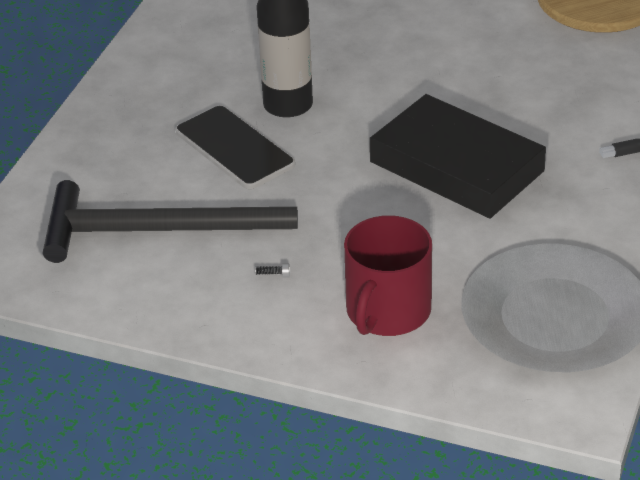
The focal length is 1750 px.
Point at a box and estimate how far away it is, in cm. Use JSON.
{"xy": [458, 155], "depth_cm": 195.7}
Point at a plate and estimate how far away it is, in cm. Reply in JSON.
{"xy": [554, 307], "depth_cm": 181.2}
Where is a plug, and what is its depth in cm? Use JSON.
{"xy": [621, 148], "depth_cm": 199.5}
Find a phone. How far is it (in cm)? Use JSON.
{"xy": [235, 147], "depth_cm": 202.8}
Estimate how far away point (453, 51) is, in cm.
217.4
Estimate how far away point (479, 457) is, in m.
2.844
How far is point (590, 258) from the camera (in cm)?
185.2
